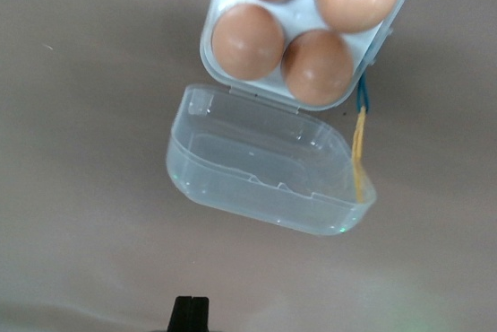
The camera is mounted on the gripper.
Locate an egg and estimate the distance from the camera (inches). <246, 42>, 7.8 inches
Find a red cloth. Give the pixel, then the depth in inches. This photo doesn't show any red cloth.
